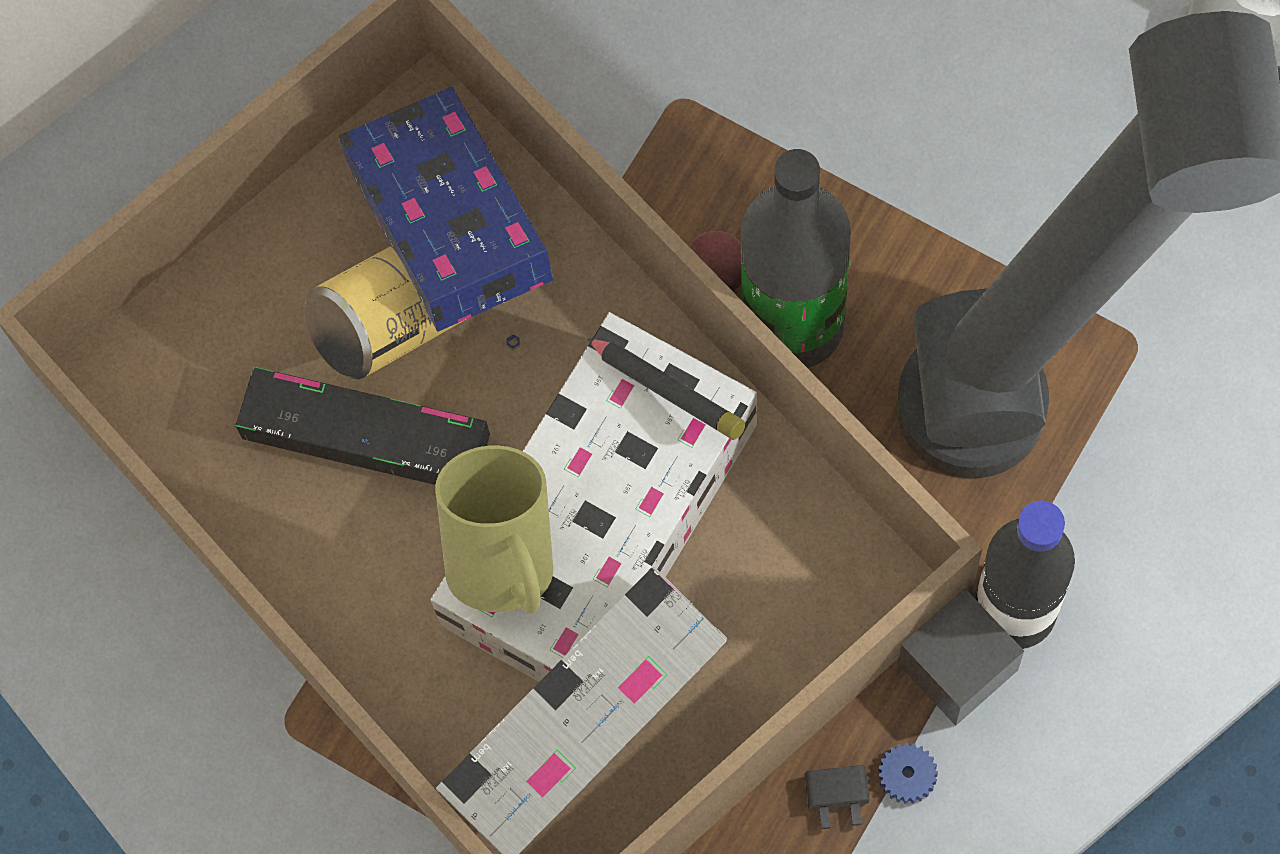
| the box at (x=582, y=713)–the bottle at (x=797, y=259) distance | 1.1 feet. |
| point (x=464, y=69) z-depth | 7.9 feet. |
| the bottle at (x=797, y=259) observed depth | 7.1 feet. |
